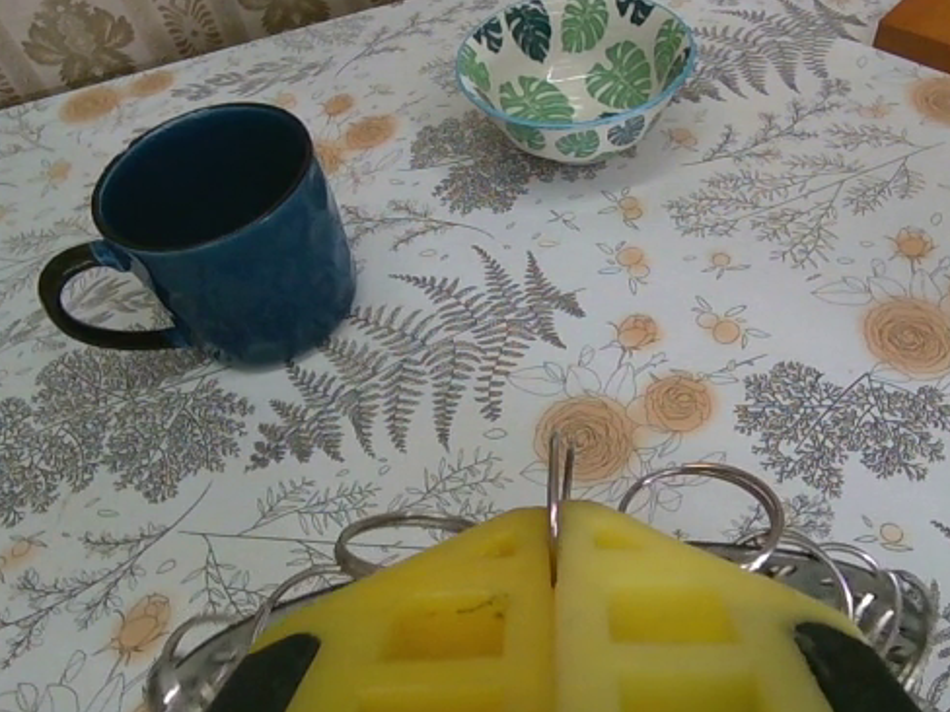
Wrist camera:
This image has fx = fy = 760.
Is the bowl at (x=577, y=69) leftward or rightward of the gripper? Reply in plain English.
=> Right!
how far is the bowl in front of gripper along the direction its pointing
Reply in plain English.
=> 38.0 cm ahead.
